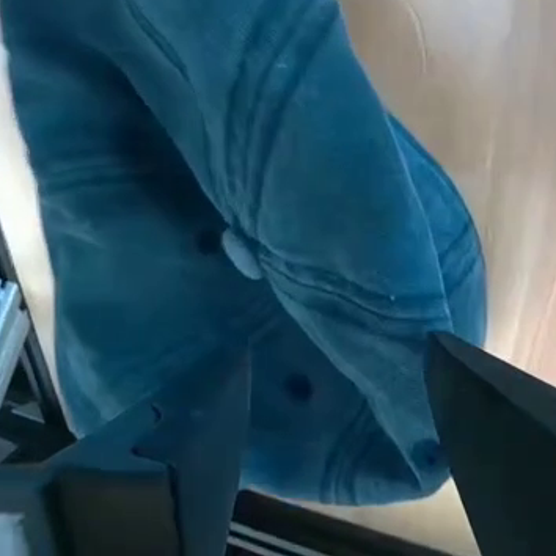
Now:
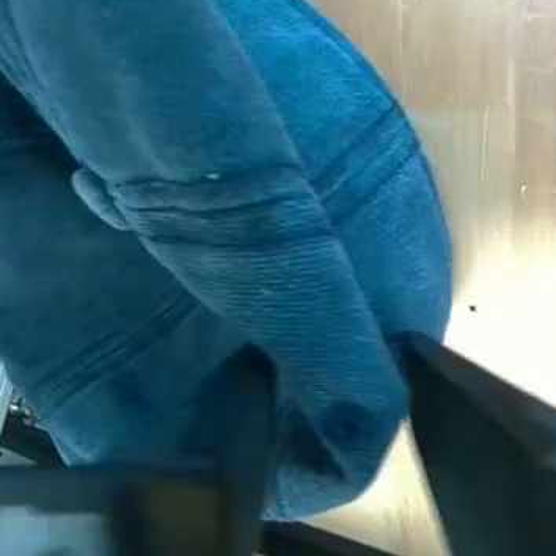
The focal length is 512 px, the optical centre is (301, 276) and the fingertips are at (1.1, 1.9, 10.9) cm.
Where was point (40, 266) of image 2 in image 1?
[139, 274]
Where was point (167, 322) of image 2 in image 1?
[241, 335]
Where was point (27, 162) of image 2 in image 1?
[139, 189]
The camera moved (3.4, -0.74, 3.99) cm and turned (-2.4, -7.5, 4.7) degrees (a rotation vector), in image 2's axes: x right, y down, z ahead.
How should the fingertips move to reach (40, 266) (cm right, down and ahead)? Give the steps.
Match in image 1: (139, 274)
Lens distortion: small
Corrected for the turn = (139, 274) rotated by (2.4, 7.5, -4.7) degrees = (210, 263)
Shift in x = 210 − 40 = 170 px
Pixels from centre = 210 − 301 = -91 px
Depth = (focal length × move right − pixels from centre × move ahead) ÷ shift = (512 × 3.4 − (-91) × 3.99) ÷ 170 = (1740.8 − (-363.09)) ÷ 170 = 2103.89 ÷ 170 = 12.4 cm
Right of the camera = (x − centre x) × depth ÷ focal length = (40 − 301) × 12.4 ÷ 512 = -6.3 cm
Down from the camera = (y − centre y) × depth ÷ focal length = (266 − 276) × 12.4 ÷ 512 = -0.2 cm
From the fingertips = (right, down, depth) − fingertips = (-6.3, -0.2, 12.4) − (1.1, 1.9, 10.9) = (-7.4, -2.1, 1.5) cm
Between the fingers? no
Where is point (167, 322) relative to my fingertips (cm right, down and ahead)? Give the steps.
Match in image 1: (241, 335)
Lens distortion: small
Corrected for the turn = (241, 335) rotated by (2.4, 7.5, -4.7) degrees = (312, 315)
Shift in x = 312 − 167 = 145 px
Pixels from centre = 312 − 301 = 11 px
Depth = (focal length × move right − pixels from centre × move ahead) ÷ shift = (512 × 3.4 − 11 × 3.99) ÷ 145 = (1740.8 − 43.89) ÷ 145 = 1696.91 ÷ 145 = 11.7 cm
Right of the camera = (x − centre x) × depth ÷ focal length = (167 − 301) × 11.7 ÷ 512 = -3.1 cm
Down from the camera = (y − centre y) × depth ÷ focal length = (322 − 276) × 11.7 ÷ 512 = 1.1 cm
From the fingertips = (right, down, depth) − fingertips = (-3.1, 1.1, 11.7) − (1.1, 1.9, 10.9) = (-4.2, -0.8, 0.8) cm
Between the fingers? maybe
